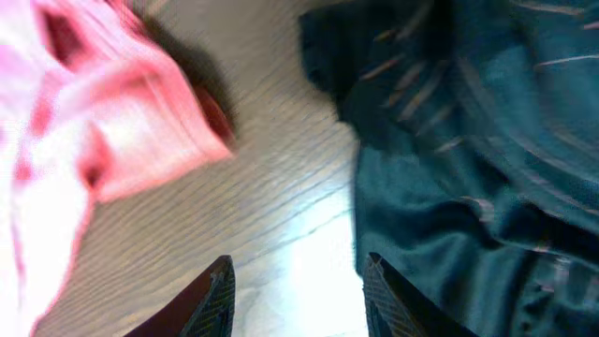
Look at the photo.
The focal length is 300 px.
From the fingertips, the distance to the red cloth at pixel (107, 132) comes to 16.7 cm.
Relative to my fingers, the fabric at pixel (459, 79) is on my right.
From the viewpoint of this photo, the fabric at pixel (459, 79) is 11.5 cm away.
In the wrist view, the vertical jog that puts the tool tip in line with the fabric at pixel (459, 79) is 5.4 cm up.
